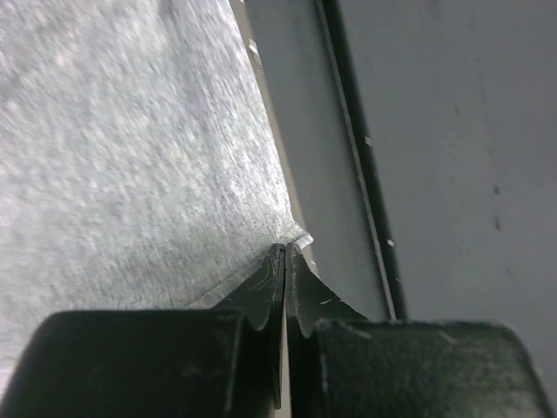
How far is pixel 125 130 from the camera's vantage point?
126 millimetres

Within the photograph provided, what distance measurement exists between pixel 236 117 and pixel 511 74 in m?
0.139

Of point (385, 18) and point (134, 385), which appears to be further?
point (385, 18)

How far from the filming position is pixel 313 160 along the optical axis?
16.0 centimetres

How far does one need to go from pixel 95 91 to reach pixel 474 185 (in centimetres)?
17.9

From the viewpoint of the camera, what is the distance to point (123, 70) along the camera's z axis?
0.124 metres

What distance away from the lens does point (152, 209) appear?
0.131m

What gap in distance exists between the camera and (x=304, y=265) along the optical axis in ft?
0.379

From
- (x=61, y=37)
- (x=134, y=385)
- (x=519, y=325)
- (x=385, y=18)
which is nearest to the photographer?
(x=134, y=385)

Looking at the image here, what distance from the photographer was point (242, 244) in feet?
0.465

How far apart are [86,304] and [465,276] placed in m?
0.183

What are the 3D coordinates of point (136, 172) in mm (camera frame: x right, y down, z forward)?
(-56, -14, 128)

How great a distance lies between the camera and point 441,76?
16.1 cm

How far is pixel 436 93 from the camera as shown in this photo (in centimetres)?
16.2

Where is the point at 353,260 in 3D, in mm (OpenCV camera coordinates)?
(36, 26, 173)

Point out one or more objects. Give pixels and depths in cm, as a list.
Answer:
- t-shirt [131, 157]: 12.8 cm

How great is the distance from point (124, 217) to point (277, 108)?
80 millimetres

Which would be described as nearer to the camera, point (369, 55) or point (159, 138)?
point (159, 138)
